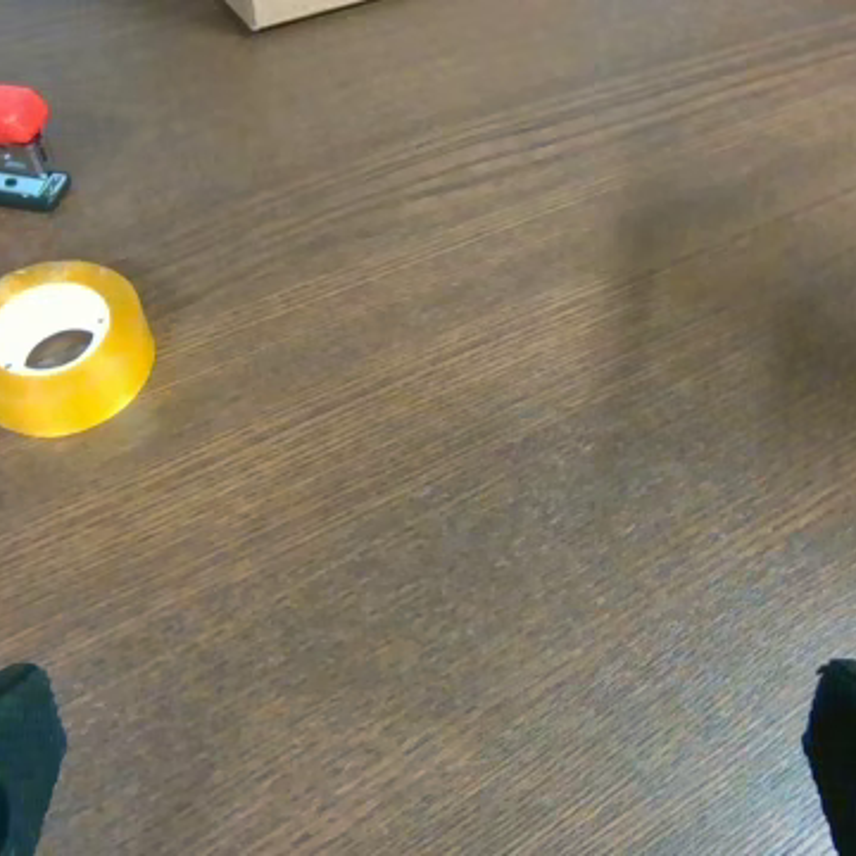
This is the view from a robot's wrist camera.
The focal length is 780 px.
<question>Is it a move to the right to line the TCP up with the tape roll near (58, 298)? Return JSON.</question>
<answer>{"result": false}</answer>
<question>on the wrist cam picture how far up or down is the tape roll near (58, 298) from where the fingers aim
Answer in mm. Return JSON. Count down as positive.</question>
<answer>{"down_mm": -3}</answer>
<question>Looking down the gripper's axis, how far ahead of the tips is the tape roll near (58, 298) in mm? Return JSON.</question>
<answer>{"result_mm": 163}</answer>
